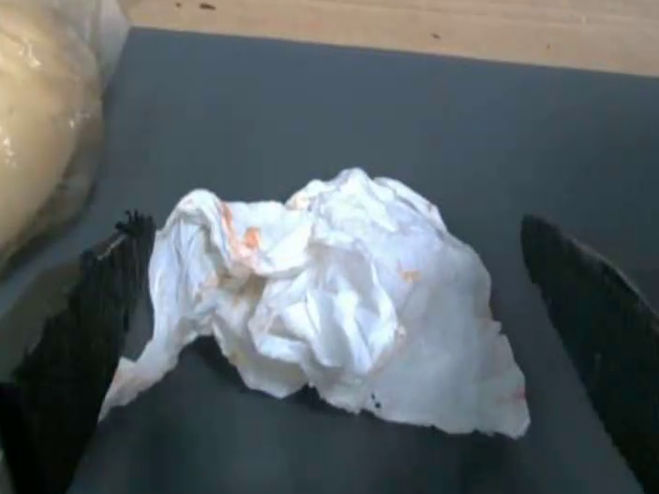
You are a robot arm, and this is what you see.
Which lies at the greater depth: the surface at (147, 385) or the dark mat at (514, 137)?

dark mat at (514, 137)

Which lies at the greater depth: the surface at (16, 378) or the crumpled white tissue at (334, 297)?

crumpled white tissue at (334, 297)

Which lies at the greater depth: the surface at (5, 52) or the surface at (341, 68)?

surface at (341, 68)

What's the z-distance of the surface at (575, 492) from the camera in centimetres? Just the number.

11.8

